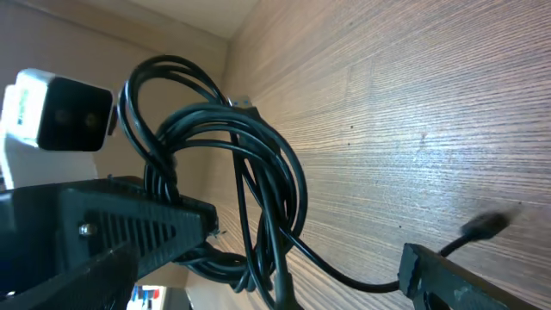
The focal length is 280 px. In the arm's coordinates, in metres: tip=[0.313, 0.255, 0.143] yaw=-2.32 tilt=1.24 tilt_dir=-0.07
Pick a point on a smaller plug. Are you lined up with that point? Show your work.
Smaller plug: pixel (485, 226)
Going straight down, the gripper lands at: (502, 264)
Offset right in the picture ≈ -0.003 m
Offset up in the picture ≈ 0.023 m
Picture right, in the arm's axes = (cos(yaw), sin(yaw)) = (cos(-2.32), sin(-2.32)) = (-0.681, -0.732)
Picture up, in the arm's axes = (-sin(yaw), cos(yaw)) = (0.732, -0.681)
Move = offset right × picture right + offset up × picture up = -0.003 × (-0.681, -0.732) + 0.023 × (0.732, -0.681) = (0.019, -0.013) m
Goal = tip + move = (0.313, 0.255) + (0.019, -0.013) = (0.332, 0.242) m
Distance to move = √(0.019² + (-0.013)²) = 0.023 m
Lined up (within 0.02 m)? 0.023 ≥ 0.02, so no
